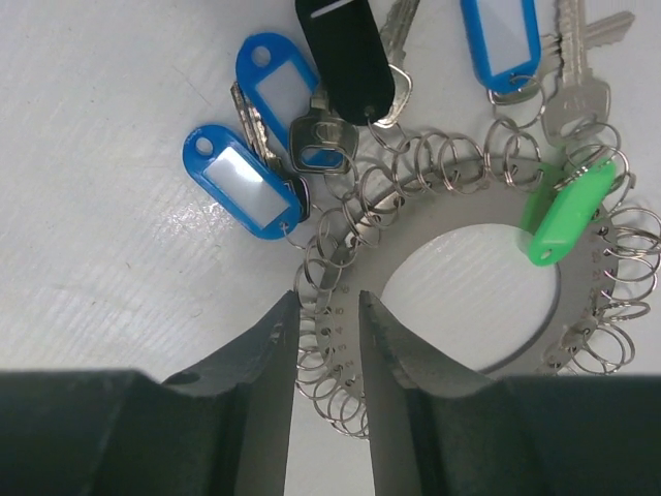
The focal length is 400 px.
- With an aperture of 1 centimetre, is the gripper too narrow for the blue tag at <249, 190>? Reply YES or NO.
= YES
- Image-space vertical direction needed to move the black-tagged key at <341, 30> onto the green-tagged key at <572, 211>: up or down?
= down
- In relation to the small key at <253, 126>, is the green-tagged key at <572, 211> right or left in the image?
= right
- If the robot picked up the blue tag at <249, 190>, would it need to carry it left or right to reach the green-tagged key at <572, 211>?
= right
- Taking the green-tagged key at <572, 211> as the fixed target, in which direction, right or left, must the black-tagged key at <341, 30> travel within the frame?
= right
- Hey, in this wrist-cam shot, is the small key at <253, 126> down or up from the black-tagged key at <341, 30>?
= down
